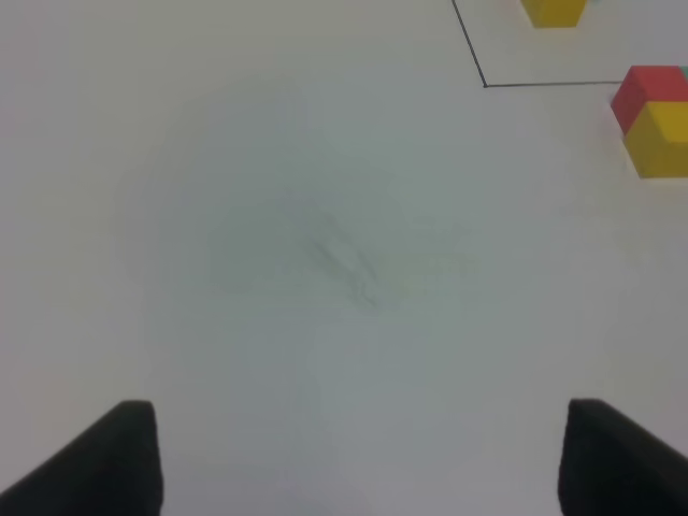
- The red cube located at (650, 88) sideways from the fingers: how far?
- 19.7 cm to the right
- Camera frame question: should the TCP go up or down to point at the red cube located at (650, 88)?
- up
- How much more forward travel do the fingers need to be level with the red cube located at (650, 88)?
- 34.2 cm
